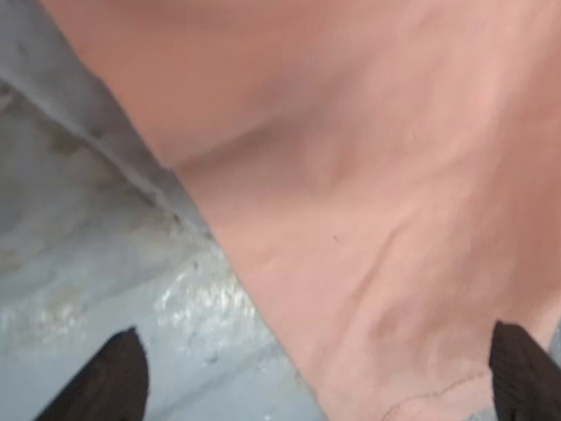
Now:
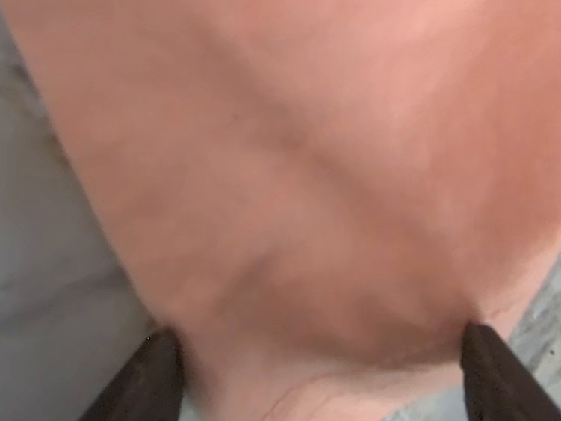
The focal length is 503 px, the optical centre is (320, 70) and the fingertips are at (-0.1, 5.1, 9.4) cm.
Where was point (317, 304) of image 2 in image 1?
[403, 353]
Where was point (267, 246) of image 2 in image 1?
[365, 320]
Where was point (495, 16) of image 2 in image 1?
[507, 136]
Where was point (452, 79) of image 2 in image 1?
[478, 191]
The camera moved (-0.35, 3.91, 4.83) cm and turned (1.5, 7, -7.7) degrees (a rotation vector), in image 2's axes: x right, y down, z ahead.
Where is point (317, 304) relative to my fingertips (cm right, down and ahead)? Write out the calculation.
Same point in image 1: (403, 353)
Lens distortion: small, but non-square pixels can throw off triangulation
Estimated depth ≈ 10.0 cm
Right of the camera ≈ 0.0 cm
Down from the camera ≈ 4.3 cm
Offset = (right, down, depth) - fingertips = (0.0, 4.3, 10.0) - (-0.1, 5.1, 9.4) = (0.1, -0.8, 0.6) cm
Between the fingers? maybe
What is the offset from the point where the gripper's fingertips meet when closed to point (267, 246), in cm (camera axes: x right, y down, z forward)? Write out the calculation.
Same point in image 1: (365, 320)
Lens distortion: small, but non-square pixels can throw off triangulation
Estimated depth ≈ 9.7 cm
Right of the camera ≈ -1.0 cm
Down from the camera ≈ 3.1 cm
Offset = (right, down, depth) - fingertips = (-1.0, 3.1, 9.7) - (-0.1, 5.1, 9.4) = (-0.9, -2.0, 0.3) cm
Between the fingers? maybe
